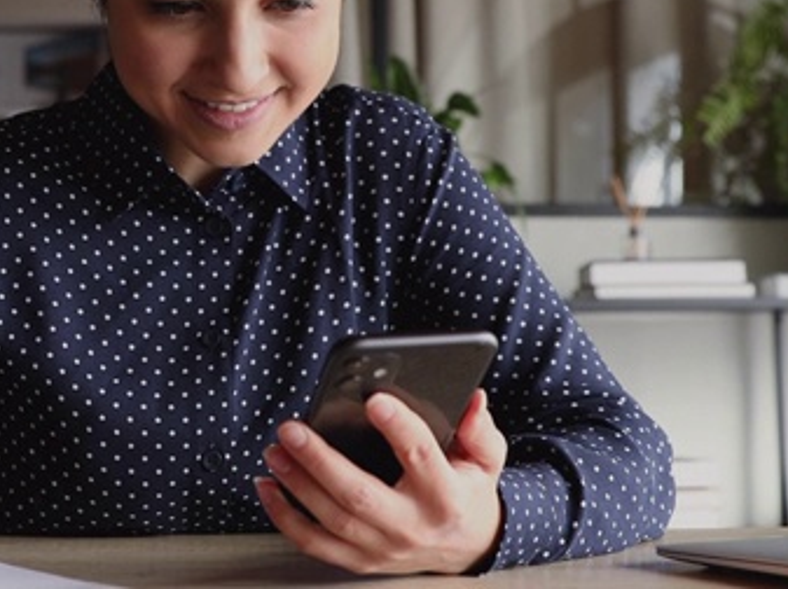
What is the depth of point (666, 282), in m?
3.791
